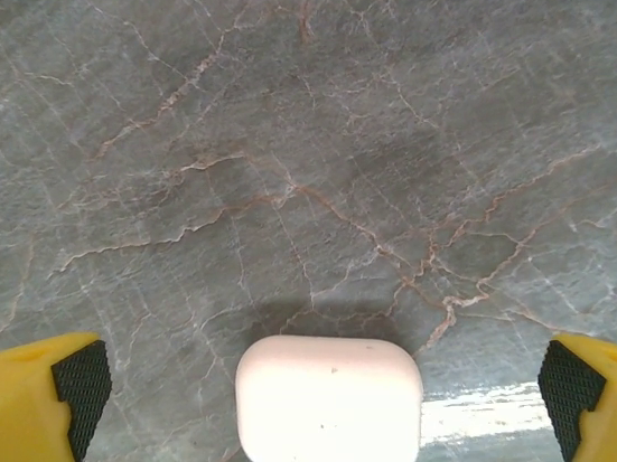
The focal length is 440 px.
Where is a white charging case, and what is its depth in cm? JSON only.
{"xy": [319, 399], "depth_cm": 13.2}
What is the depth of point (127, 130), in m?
0.160
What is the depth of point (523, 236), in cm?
14.0
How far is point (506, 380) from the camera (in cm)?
14.3
